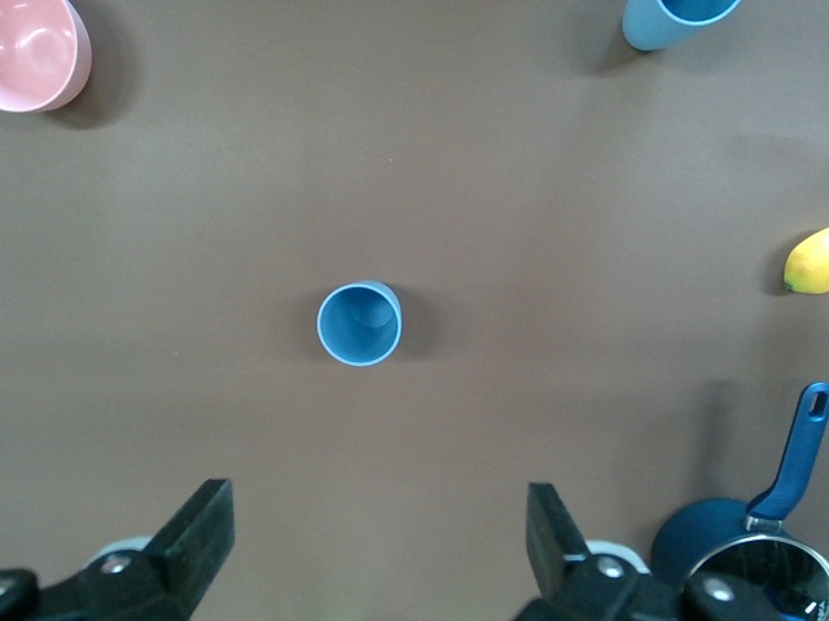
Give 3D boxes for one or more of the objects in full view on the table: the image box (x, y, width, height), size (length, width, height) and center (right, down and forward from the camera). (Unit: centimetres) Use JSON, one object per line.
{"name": "blue cup", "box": [317, 281, 86, 85], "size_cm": [8.0, 7.3, 9.6], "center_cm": [-5.4, 0.8, 52.6]}

